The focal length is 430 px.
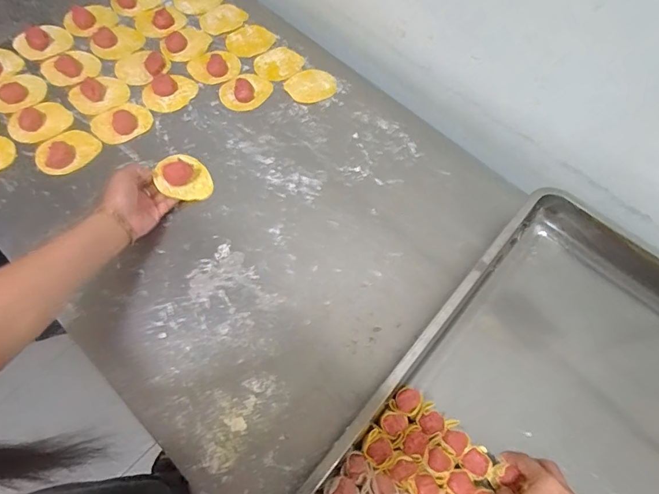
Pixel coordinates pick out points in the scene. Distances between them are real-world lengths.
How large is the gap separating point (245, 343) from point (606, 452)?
1.514 ft

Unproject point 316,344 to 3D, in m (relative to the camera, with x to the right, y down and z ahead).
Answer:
(-0.016, 0.125, 0.544)

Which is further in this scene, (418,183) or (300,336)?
(418,183)

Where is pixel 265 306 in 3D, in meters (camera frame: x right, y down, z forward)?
(-0.083, 0.078, 0.558)

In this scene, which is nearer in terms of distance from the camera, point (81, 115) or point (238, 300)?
point (238, 300)

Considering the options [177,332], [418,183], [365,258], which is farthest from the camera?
[418,183]

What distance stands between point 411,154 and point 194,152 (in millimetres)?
342

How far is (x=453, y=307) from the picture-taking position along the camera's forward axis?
530 millimetres

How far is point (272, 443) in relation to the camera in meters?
0.487

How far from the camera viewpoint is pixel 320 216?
24.36 inches

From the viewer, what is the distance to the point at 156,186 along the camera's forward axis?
591mm

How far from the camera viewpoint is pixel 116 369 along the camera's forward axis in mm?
506

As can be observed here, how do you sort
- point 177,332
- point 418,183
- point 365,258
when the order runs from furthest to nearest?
point 418,183
point 365,258
point 177,332

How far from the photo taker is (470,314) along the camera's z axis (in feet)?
1.875

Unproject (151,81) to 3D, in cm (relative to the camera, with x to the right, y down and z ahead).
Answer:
(-29.3, -27.2, 70.0)

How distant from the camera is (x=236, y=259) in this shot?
58.2cm

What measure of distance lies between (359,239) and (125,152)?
0.379m

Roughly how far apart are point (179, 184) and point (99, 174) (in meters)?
0.123

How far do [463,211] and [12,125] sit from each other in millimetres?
695

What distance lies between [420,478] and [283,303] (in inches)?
10.10

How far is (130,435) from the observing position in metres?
1.160

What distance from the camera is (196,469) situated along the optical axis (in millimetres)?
472

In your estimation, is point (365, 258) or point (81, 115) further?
point (81, 115)
